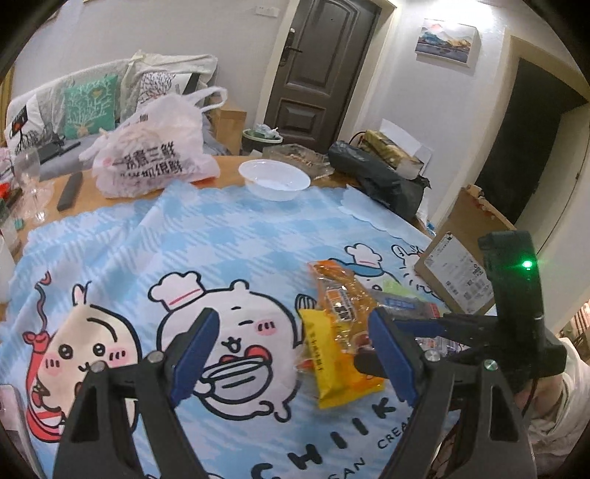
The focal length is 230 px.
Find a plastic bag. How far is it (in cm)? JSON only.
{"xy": [156, 147], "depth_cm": 26.6}
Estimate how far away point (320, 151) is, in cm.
226.3
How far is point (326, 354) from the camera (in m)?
0.183
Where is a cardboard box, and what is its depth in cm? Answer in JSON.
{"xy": [451, 265], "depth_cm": 29.4}
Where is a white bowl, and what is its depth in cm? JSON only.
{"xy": [277, 173], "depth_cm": 46.4}
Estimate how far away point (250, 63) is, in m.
1.191
